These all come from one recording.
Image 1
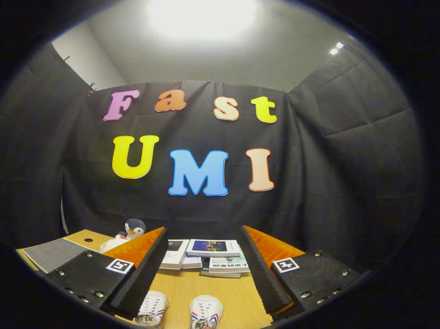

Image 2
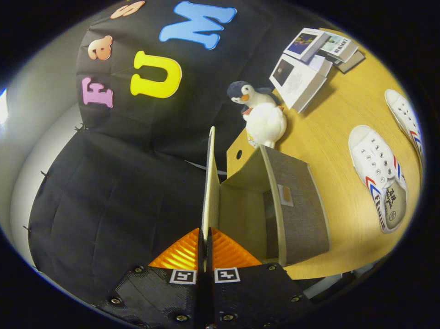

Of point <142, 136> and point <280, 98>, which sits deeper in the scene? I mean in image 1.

Probably point <280, 98>.

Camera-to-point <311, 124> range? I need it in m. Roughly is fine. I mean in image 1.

Close to 0.83m.

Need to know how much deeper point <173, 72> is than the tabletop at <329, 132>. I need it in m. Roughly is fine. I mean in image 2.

Estimated 0.30m.

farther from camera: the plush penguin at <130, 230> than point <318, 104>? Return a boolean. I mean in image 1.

false

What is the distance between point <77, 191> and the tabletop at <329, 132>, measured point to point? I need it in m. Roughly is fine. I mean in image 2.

Roughly 1.19m.

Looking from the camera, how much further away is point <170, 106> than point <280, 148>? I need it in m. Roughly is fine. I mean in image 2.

Point <170, 106> is farther by 0.30m.

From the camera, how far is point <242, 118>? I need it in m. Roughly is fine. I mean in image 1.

I'd estimate 1.02m.

